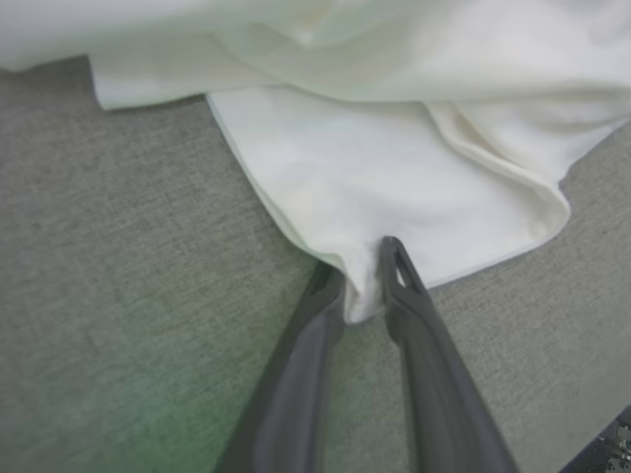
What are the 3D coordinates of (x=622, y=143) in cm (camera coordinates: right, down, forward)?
(12.7, -3.9, 11.5)

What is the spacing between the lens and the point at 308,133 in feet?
0.31

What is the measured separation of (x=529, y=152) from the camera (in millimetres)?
93

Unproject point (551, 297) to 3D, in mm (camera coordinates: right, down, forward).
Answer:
(85, 22, 107)

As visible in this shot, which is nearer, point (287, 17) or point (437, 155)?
point (287, 17)

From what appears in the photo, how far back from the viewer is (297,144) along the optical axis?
0.305ft

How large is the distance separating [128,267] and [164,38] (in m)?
0.06

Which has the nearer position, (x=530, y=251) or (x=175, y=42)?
(x=175, y=42)

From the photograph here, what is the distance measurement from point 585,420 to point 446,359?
0.10 metres

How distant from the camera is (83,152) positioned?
3.42 inches

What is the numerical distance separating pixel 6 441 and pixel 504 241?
0.14 m

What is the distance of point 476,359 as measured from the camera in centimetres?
10.1

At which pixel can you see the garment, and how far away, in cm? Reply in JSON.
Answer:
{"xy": [392, 165], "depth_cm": 9.6}

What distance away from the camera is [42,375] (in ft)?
0.27

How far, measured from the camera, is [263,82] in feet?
0.30

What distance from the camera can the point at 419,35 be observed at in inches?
3.08

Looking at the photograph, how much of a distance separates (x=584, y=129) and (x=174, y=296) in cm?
13.7
